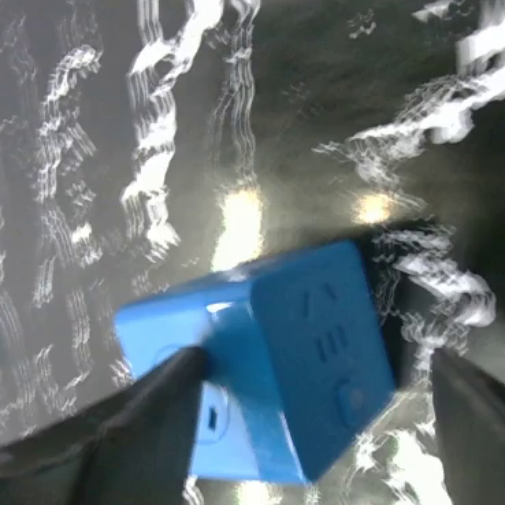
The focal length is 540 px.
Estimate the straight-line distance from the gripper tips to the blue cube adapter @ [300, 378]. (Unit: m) About 0.011 metres.
